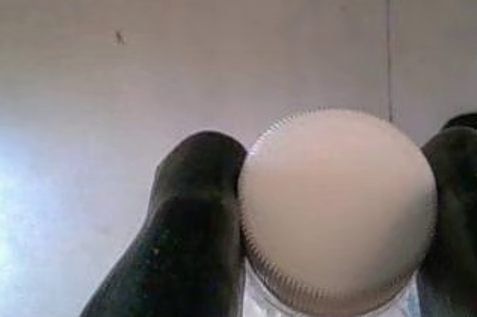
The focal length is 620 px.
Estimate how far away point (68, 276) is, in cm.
74.5
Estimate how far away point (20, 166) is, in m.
0.739
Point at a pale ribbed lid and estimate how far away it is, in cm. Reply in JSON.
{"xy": [335, 186], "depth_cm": 8.4}
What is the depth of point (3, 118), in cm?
73.7
